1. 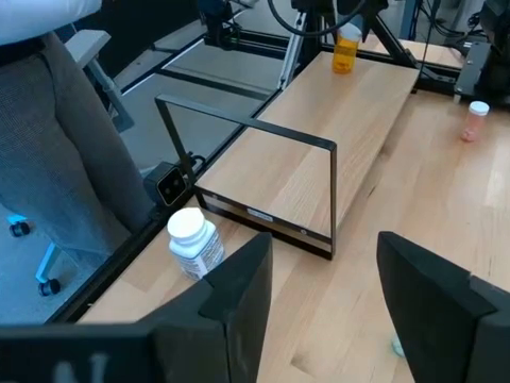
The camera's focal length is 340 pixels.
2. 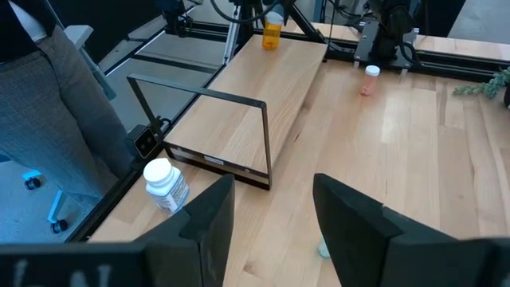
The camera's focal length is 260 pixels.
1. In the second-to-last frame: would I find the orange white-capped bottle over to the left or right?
Right
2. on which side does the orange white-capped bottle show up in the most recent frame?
Right
